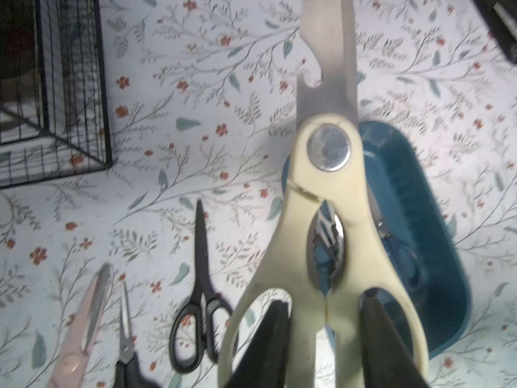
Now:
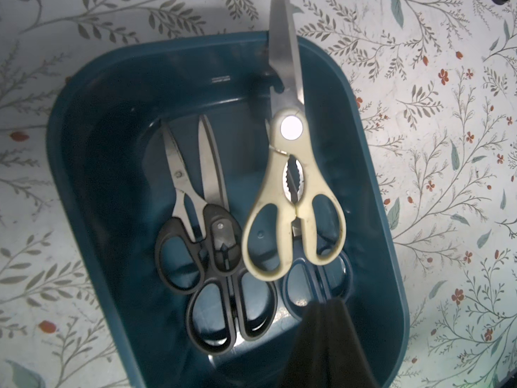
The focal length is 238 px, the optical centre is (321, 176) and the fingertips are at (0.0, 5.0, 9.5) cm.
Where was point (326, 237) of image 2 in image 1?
[397, 238]
